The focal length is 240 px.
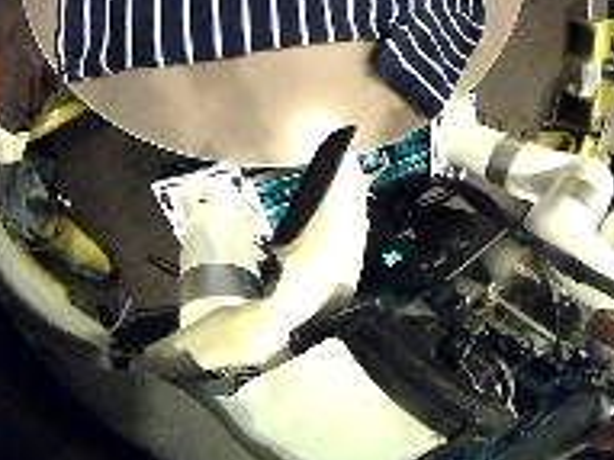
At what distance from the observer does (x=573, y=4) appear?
2.400ft

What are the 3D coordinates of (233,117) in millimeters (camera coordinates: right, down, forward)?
(-81, -106, 241)

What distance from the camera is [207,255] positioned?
288mm

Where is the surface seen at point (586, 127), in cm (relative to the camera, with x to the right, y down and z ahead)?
(318.3, -64.4, 153.4)

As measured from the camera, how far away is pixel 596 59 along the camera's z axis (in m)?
0.89

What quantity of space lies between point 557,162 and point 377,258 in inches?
12.89

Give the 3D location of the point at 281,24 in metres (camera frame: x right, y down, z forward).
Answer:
(-0.038, -0.182, 0.178)

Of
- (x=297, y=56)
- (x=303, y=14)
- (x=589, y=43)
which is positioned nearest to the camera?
(x=303, y=14)

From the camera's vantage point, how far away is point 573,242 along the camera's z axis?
0.19 metres

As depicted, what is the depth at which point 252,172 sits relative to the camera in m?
0.36

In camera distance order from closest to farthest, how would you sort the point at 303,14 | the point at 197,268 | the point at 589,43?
the point at 303,14, the point at 197,268, the point at 589,43

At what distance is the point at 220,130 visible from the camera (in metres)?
0.25

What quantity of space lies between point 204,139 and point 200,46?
9.6 centimetres

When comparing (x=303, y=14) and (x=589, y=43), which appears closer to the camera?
(x=303, y=14)

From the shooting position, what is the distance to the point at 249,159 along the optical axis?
10.90 inches

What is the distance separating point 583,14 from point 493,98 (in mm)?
2365

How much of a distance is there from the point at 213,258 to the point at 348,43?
28.0 centimetres

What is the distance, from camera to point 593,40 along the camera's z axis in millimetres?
769

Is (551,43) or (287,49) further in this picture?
(551,43)

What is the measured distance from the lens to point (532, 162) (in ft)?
0.86

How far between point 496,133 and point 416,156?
15.7cm

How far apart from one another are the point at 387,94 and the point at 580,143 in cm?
340.6
